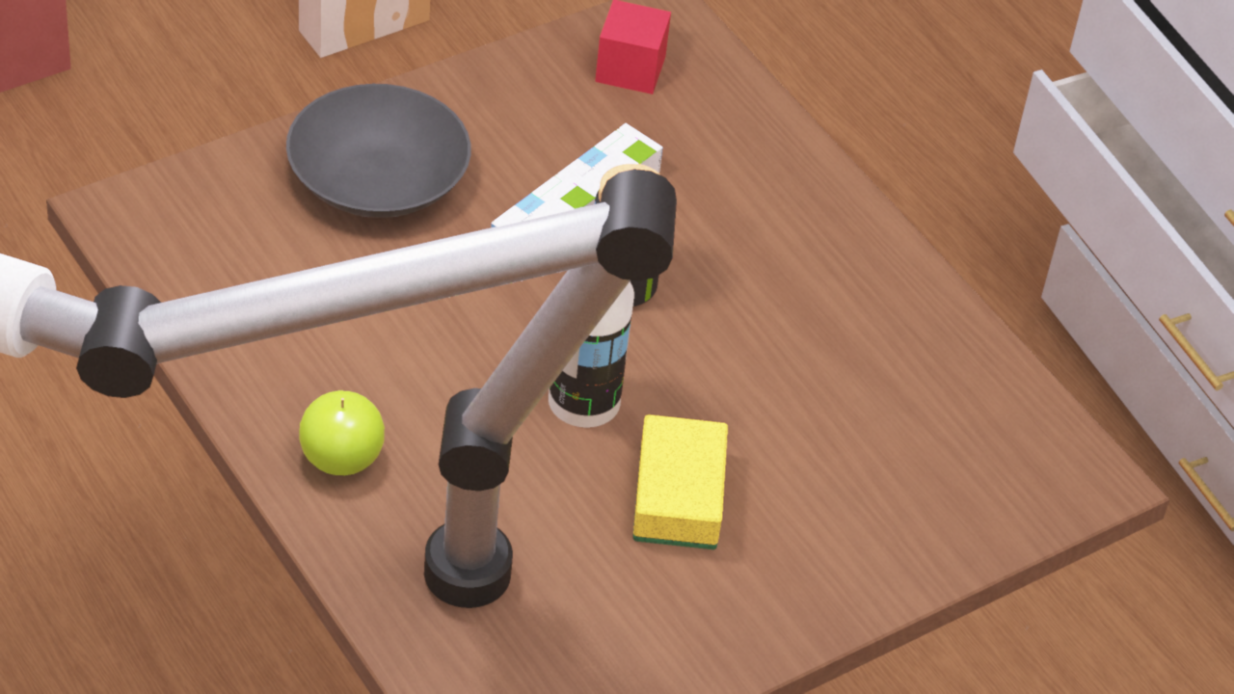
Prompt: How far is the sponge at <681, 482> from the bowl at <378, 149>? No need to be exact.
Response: 0.5 m

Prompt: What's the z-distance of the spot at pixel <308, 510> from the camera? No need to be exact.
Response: 2.4 m

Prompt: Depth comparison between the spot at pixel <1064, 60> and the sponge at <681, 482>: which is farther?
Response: the spot at pixel <1064, 60>

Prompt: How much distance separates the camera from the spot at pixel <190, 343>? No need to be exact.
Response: 2.0 m

